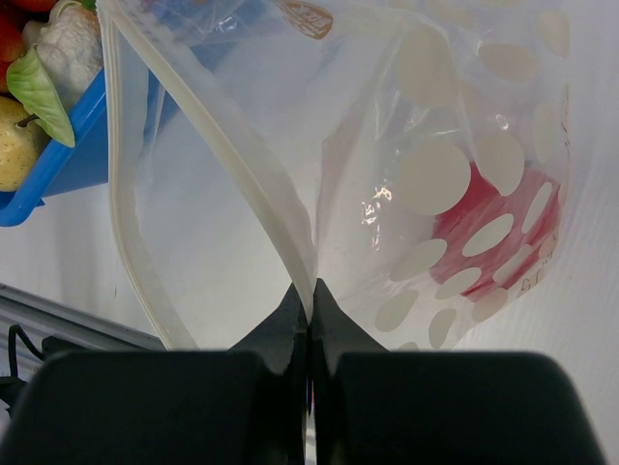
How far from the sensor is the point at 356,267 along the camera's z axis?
0.31m

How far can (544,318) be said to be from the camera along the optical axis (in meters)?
0.30

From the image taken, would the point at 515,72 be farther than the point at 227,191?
No

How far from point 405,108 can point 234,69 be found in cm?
15.0

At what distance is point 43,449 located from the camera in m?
0.03

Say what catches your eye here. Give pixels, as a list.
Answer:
- crinkly clear white-dotted zip-top bag (435, 145)

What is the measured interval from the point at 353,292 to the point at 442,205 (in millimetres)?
97

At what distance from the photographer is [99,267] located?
0.47 meters

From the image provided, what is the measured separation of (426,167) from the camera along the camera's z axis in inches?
10.98

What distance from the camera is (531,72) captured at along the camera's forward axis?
0.883 feet

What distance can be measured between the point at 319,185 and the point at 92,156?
0.20 m

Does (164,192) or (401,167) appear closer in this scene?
(401,167)

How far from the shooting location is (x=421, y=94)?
27.5 cm

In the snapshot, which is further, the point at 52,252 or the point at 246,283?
the point at 52,252

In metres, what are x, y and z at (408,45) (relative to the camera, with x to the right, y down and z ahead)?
(0.070, -0.140, 0.275)

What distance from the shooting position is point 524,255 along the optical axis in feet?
0.96

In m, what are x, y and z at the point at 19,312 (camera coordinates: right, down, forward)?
(-0.420, 0.108, 0.535)

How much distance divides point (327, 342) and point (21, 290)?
1.999ft
